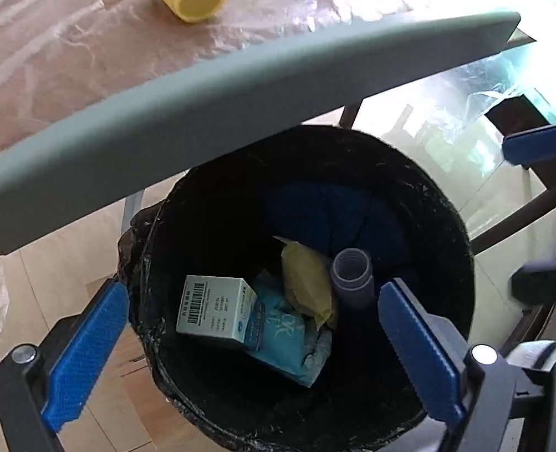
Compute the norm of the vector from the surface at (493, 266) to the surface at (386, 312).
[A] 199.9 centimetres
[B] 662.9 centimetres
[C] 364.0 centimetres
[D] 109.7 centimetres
D
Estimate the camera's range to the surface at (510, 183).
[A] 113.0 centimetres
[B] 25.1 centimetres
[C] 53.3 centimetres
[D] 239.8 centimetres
A
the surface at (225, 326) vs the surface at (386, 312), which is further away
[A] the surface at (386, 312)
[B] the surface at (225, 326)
B
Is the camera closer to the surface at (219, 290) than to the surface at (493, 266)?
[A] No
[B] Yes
B
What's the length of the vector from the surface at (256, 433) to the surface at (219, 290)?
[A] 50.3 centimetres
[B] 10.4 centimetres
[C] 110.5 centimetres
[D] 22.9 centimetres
B
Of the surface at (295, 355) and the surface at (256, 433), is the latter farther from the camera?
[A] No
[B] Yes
A
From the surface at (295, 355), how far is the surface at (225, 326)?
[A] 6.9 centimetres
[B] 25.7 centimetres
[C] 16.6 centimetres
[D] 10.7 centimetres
D
